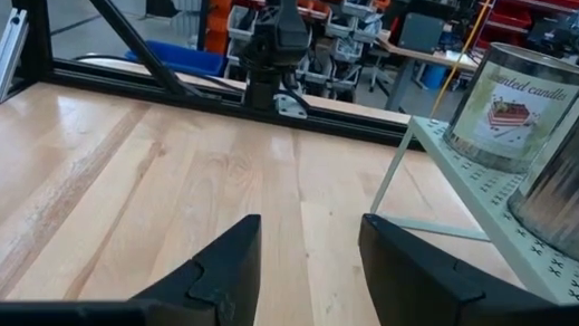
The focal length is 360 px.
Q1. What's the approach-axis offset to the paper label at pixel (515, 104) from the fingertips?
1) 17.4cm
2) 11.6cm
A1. 1) 17.4cm

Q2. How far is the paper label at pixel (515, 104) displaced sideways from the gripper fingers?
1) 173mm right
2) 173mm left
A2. 1) 173mm right

